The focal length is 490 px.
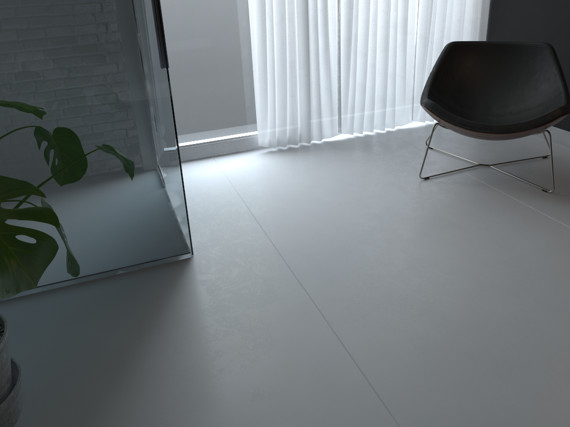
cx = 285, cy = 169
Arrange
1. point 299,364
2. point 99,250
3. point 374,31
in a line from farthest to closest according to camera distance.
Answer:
1. point 374,31
2. point 99,250
3. point 299,364

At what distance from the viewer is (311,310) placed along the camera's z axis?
5.92 ft

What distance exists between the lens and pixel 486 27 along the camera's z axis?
3673mm

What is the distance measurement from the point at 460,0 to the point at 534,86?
3.19 feet

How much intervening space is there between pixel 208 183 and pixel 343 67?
1.25 meters

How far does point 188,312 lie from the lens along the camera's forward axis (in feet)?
5.99

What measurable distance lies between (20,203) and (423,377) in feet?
4.20

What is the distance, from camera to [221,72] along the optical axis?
3.22 meters

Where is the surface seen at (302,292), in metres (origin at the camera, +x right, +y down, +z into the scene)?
(0.07, 0.48, 1.91)

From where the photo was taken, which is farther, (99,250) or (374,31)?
(374,31)

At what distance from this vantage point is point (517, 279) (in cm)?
192

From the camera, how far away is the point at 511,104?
2.92 m

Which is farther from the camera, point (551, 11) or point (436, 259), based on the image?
point (551, 11)

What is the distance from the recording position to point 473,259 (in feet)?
6.76

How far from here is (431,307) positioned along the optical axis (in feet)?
5.87

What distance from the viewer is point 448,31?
11.7ft

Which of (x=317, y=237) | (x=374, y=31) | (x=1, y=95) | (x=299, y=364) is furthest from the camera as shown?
(x=374, y=31)

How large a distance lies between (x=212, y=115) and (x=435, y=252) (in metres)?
1.79

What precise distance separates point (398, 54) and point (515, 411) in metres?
2.62

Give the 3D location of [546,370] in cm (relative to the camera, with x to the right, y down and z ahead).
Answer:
(79, 61, 149)

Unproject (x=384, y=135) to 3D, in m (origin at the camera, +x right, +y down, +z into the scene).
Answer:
(0.72, -0.25, 3.59)

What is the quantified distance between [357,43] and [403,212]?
138 cm

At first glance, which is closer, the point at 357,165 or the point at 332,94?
the point at 357,165
